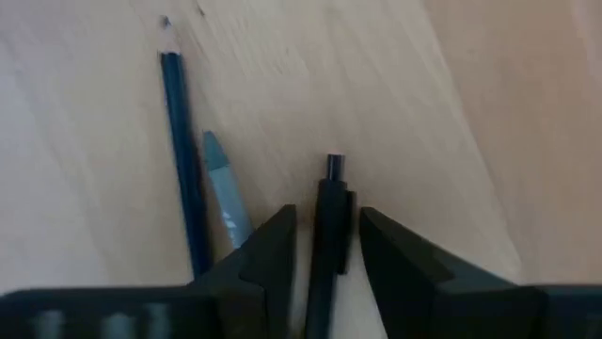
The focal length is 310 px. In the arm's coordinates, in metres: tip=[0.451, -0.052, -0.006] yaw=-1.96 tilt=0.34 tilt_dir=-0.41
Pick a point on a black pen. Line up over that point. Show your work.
Black pen: at (329, 212)
Spot straight below the gripper: (328, 221)
Offset right in the picture ≈ 0.000 m
Offset up in the picture ≈ 0.004 m
Picture right, in the arm's axes = (cos(yaw), sin(yaw)) = (cos(-1.96), sin(-1.96)) = (-0.379, -0.925)
Picture up, in the arm's axes = (-sin(yaw), cos(yaw)) = (0.925, -0.379)
Move = offset right × picture right + offset up × picture up = 0.000 × (-0.379, -0.925) + 0.004 × (0.925, -0.379) = (0.004, -0.002) m
Goal = tip + move = (0.451, -0.052) + (0.004, -0.002) = (0.455, -0.054) m
Distance to move = √(0.004² + (-0.002)²) = 0.004 m
Lined up to begin with (within 0.02 m)? 0.004 < 0.02, so yes
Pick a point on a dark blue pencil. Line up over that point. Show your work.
Dark blue pencil: at (181, 141)
Spot straight below the gripper: (328, 221)
Offset right in the picture ≈ -0.050 m
Offset up in the picture ≈ 0.028 m
Picture right, in the arm's axes = (cos(yaw), sin(yaw)) = (cos(-1.96), sin(-1.96)) = (-0.379, -0.925)
Picture up, in the arm's axes = (-sin(yaw), cos(yaw)) = (0.925, -0.379)
Move = offset right × picture right + offset up × picture up = -0.050 × (-0.379, -0.925) + 0.028 × (0.925, -0.379) = (0.045, 0.036) m
Goal = tip + move = (0.451, -0.052) + (0.045, 0.036) = (0.496, -0.016) m
Distance to move = √(0.045² + 0.036²) = 0.058 m
Lined up to begin with (within 0.02 m)? 0.058 ≥ 0.02, so no
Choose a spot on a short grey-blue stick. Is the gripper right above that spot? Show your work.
Short grey-blue stick: at (222, 193)
Spot straight below the gripper: (328, 221)
Offset right in the picture ≈ -0.037 m
Offset up in the picture ≈ 0.011 m
Picture right, in the arm's axes = (cos(yaw), sin(yaw)) = (cos(-1.96), sin(-1.96)) = (-0.379, -0.925)
Picture up, in the arm's axes = (-sin(yaw), cos(yaw)) = (0.925, -0.379)
Move = offset right × picture right + offset up × picture up = -0.037 × (-0.379, -0.925) + 0.011 × (0.925, -0.379) = (0.024, 0.030) m
Goal = tip + move = (0.451, -0.052) + (0.024, 0.030) = (0.475, -0.022) m
Distance to move = √(0.024² + 0.030²) = 0.038 m
Lined up (within 0.02 m)? 0.038 ≥ 0.02, so no
